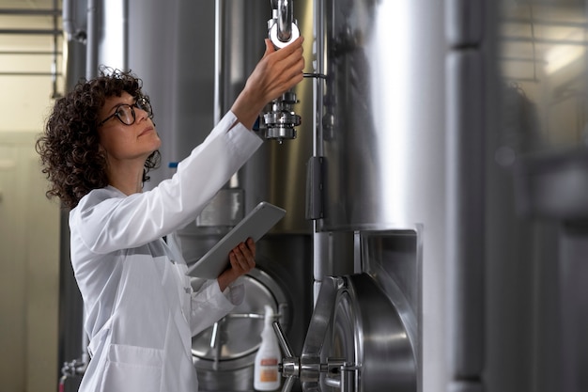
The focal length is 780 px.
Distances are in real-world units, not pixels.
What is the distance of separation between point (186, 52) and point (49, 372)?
67.7 inches

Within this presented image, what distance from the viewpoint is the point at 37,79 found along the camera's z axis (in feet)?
10.7

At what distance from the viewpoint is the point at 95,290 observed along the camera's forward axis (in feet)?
4.62

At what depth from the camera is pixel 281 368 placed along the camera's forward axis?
131 cm

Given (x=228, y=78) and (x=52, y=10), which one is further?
(x=52, y=10)

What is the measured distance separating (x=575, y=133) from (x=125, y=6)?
159cm

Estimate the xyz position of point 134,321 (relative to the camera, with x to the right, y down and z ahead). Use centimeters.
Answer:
(-27, 21, 134)

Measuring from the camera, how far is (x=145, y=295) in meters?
1.36

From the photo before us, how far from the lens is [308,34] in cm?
204

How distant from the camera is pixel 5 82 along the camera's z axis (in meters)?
3.24

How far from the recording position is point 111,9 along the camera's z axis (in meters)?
2.10

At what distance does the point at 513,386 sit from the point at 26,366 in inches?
106

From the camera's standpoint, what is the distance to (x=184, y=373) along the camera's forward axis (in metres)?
1.37

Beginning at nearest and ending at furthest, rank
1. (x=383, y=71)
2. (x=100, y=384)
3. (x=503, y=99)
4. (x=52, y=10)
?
(x=503, y=99), (x=383, y=71), (x=100, y=384), (x=52, y=10)

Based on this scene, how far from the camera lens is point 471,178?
0.89 metres

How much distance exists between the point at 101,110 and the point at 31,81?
1960mm

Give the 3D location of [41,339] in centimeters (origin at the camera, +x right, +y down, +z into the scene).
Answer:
(-102, 58, 315)

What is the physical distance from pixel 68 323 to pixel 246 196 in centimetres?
83

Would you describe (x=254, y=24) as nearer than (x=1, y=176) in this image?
Yes

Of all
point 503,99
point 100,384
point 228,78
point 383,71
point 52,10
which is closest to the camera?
point 503,99

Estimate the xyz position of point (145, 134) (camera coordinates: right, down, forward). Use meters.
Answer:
(-0.27, -0.11, 1.43)

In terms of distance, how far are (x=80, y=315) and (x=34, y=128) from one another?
117 centimetres

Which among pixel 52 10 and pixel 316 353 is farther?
pixel 52 10
